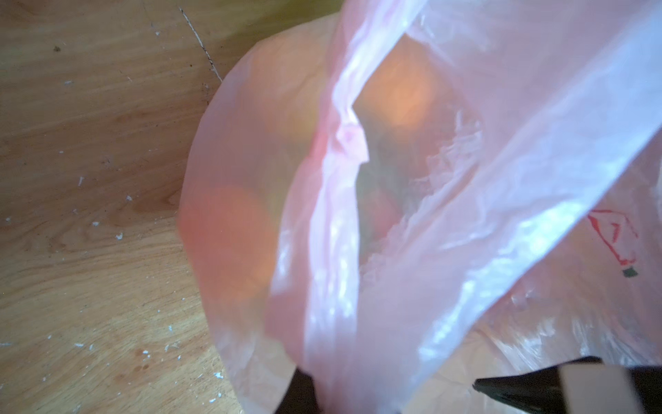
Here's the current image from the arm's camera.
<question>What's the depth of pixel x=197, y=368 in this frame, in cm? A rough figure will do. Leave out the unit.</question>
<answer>19</answer>
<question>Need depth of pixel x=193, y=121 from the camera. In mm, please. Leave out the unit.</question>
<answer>200</answer>
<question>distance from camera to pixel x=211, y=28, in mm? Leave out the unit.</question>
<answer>209</answer>
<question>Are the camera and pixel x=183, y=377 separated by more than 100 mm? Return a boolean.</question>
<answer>true</answer>
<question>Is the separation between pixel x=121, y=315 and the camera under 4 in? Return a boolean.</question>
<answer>false</answer>
